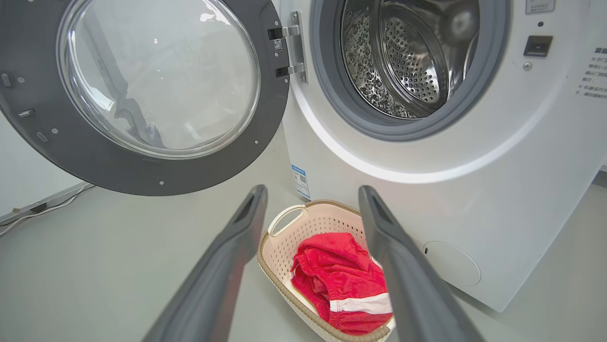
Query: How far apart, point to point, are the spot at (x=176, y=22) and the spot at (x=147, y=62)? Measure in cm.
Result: 7
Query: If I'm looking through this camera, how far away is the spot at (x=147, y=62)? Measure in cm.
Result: 33
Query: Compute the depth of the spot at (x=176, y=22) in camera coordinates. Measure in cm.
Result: 33
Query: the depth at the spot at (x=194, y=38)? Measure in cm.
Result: 35
